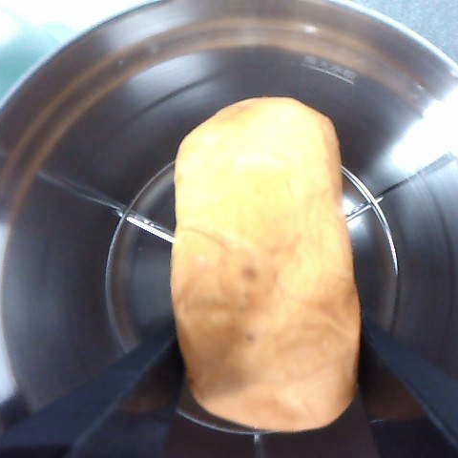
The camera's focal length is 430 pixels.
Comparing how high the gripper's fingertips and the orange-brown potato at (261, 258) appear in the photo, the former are lower.
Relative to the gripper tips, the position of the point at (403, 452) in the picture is lower.
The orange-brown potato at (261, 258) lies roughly 36 mm from the fingertips.
